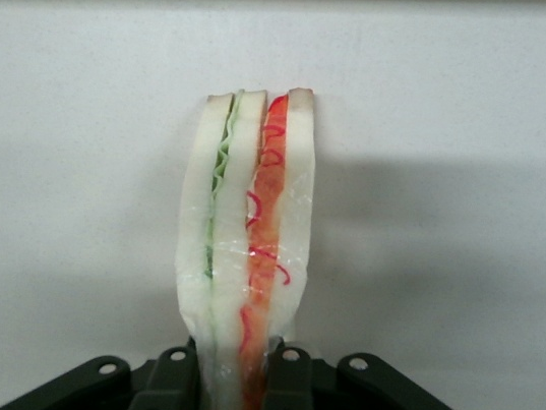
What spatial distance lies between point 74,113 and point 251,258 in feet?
0.40

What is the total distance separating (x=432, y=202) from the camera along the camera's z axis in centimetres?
19.2

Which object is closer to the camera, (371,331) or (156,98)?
(156,98)

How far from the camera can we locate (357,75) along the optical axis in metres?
0.18

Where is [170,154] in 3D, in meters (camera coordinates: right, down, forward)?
(-0.050, -0.025, 0.191)

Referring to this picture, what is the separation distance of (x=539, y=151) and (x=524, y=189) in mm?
19

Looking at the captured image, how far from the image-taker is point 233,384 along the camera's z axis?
0.12m

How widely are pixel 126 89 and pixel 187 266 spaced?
9.8 centimetres

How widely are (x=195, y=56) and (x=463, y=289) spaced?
175 mm

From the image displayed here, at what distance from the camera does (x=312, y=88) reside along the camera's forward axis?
0.18m

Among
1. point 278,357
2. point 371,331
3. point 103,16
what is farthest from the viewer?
point 371,331

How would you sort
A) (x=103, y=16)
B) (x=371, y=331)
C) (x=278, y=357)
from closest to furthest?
(x=278, y=357) → (x=103, y=16) → (x=371, y=331)

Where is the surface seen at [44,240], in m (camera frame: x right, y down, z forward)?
(-0.120, 0.019, 0.206)

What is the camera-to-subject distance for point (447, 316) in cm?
20.7

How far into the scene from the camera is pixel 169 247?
0.668ft

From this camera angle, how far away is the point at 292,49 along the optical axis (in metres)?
0.18

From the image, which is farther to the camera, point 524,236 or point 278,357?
point 524,236

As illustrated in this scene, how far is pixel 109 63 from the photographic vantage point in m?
0.18

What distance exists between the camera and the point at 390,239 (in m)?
0.20

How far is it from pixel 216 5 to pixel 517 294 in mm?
204

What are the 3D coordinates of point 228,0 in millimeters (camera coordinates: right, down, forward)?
(-20, -91, 172)

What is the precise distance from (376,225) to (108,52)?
152mm

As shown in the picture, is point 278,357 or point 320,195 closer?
point 278,357
